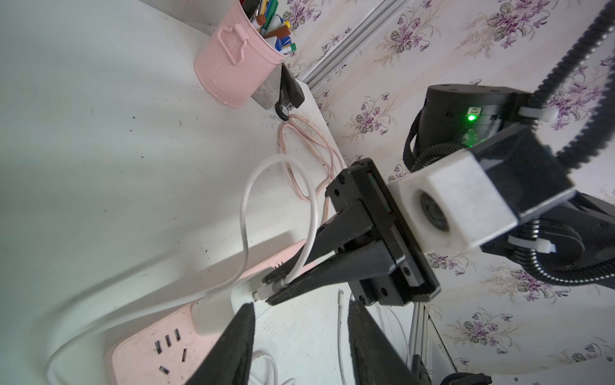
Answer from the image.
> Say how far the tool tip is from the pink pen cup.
roughly 30.6cm
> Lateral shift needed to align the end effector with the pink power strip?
left by 9.9cm
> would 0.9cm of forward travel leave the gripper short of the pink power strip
yes
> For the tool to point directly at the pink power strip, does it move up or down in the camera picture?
down
